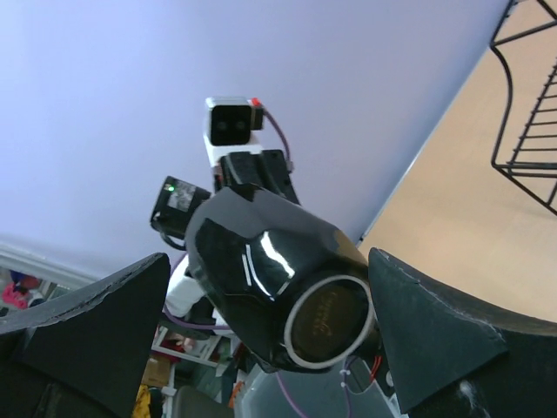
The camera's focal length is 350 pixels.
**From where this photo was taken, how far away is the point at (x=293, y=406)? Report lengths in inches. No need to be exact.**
30 in

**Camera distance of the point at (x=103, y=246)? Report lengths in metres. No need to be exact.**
0.76 m

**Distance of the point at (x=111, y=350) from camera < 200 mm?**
yes

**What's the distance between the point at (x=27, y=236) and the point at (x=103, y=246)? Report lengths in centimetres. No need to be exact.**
15 cm

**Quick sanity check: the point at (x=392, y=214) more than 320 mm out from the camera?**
yes

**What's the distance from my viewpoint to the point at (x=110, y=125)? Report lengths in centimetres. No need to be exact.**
68 cm

